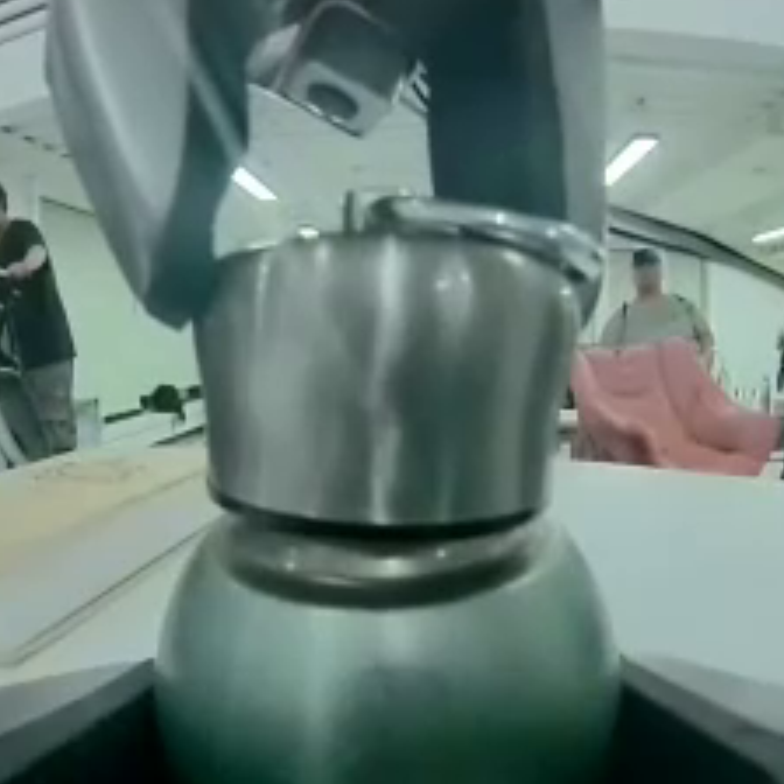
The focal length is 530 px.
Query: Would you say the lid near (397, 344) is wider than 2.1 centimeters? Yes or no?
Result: Yes
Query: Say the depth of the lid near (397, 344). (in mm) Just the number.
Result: 63
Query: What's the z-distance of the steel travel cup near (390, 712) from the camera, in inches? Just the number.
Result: 2.5
